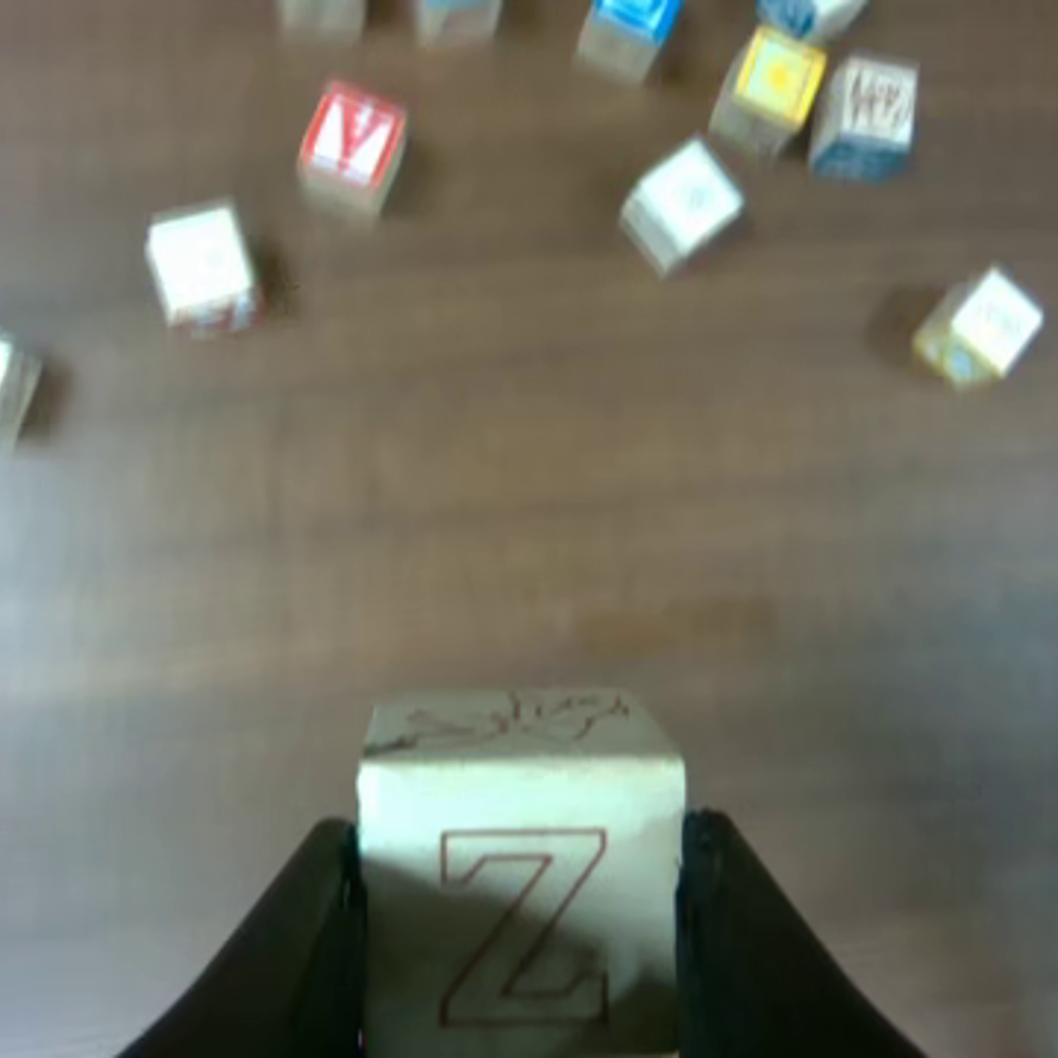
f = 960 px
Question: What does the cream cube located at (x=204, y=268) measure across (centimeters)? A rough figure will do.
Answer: 3 cm

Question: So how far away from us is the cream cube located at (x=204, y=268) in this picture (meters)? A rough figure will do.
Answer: 0.33 m

